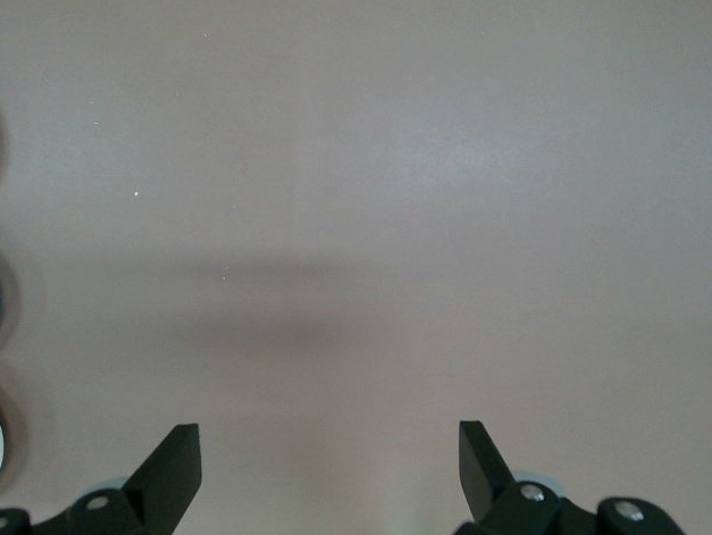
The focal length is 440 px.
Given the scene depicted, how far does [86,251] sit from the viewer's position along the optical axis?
0.596 metres

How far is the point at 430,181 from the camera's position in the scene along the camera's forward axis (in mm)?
562

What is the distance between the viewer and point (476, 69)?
1.766 feet

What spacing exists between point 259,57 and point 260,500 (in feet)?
2.012

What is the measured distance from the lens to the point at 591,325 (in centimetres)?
58.2

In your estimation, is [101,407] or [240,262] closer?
[240,262]

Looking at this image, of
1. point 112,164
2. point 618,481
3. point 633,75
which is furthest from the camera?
point 618,481

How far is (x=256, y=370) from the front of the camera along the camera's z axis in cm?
61.2

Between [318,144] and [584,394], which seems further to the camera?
[584,394]

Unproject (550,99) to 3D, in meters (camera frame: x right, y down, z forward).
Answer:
(0.240, -0.208, 0.540)

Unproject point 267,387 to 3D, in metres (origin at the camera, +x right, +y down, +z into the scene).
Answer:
(-0.124, 0.169, 0.615)

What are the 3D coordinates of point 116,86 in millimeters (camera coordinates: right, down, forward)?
(-307, -231, 561)

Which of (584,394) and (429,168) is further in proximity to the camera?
(584,394)

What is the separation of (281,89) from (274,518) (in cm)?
60.5

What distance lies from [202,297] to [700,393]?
69.1 centimetres

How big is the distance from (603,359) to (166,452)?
609 mm

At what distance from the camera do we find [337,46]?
541 mm

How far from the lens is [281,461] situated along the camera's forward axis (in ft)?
2.073

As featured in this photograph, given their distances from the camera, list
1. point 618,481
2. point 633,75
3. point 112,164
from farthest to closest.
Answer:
point 618,481 → point 112,164 → point 633,75

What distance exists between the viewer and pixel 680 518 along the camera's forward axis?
619 millimetres

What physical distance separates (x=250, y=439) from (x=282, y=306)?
0.666ft

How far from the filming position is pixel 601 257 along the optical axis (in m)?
0.568

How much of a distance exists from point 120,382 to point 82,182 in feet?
0.922
